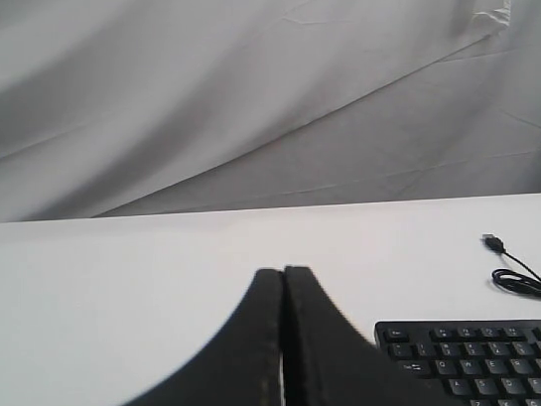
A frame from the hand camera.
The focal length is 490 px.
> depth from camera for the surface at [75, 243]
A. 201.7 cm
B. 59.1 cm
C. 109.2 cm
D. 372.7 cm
B.
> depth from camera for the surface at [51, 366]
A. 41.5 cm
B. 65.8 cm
A.
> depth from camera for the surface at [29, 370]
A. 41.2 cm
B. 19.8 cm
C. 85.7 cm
A.
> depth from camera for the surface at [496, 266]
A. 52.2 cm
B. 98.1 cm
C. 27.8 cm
A.
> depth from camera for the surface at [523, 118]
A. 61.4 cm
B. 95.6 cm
B.
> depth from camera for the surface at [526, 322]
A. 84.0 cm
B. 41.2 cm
B.
